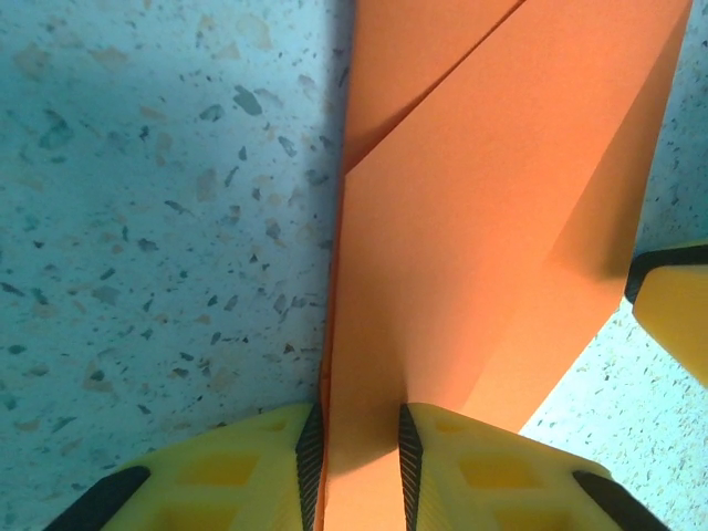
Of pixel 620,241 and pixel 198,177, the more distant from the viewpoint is pixel 620,241.
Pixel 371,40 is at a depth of 71 mm.
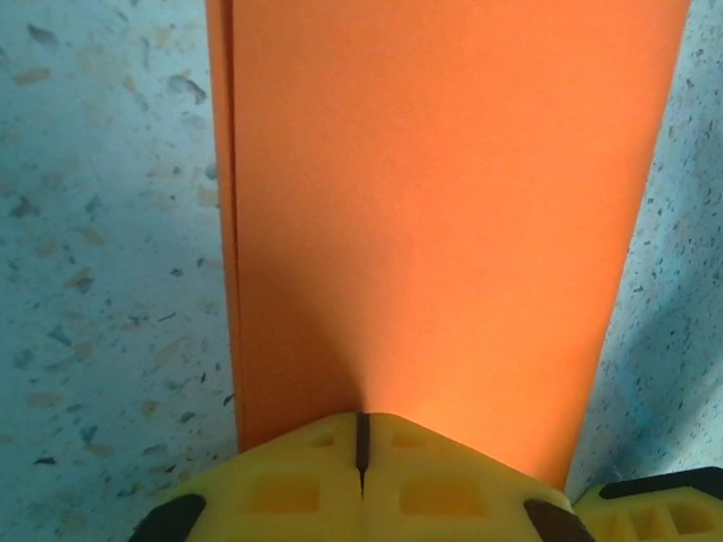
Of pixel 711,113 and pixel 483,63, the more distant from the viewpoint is pixel 711,113.
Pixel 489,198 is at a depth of 96 mm.
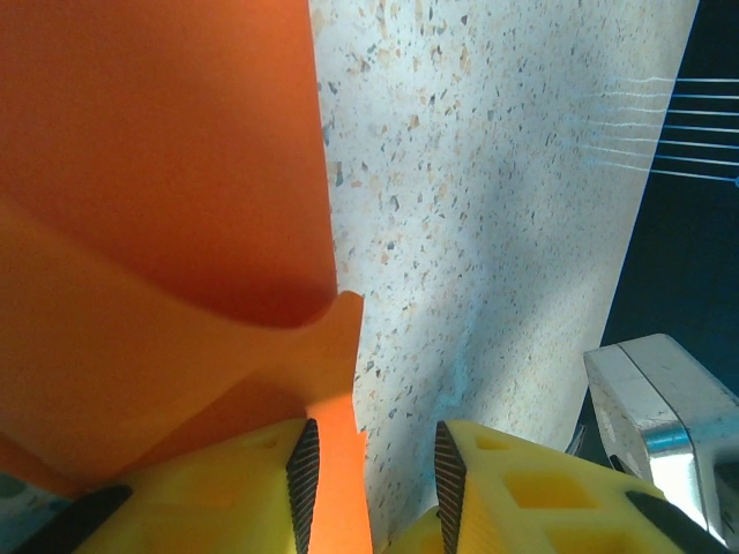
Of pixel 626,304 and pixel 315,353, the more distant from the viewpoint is pixel 626,304.
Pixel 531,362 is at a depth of 271 mm.
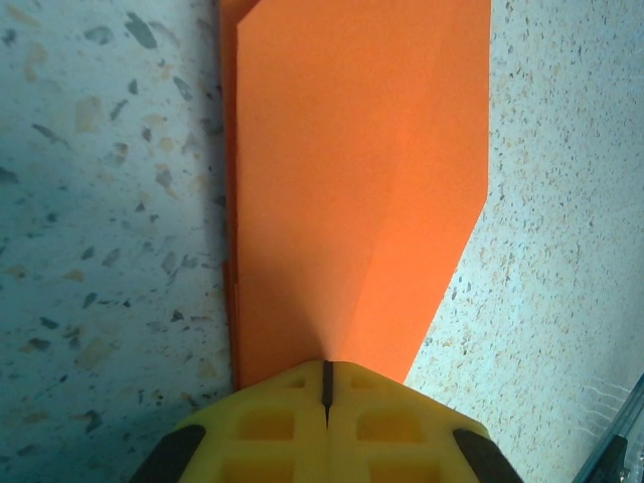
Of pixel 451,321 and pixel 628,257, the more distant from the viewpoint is pixel 628,257.
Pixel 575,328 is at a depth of 240 mm.
